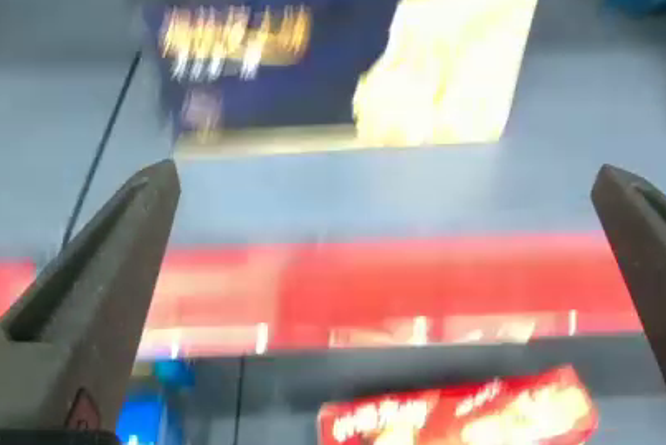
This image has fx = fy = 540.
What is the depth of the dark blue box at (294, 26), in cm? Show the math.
True span: about 15.2 cm
Edges: (147, 26), (531, 26)
Span in pixels = 531 - 147 = 384 px
Distance from the camera = focal length * true span / span in pixels = 540 * 15.2 / 384 = 21.4 cm
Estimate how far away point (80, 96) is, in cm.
28.8
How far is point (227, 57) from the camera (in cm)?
22.0
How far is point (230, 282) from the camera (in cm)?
21.5
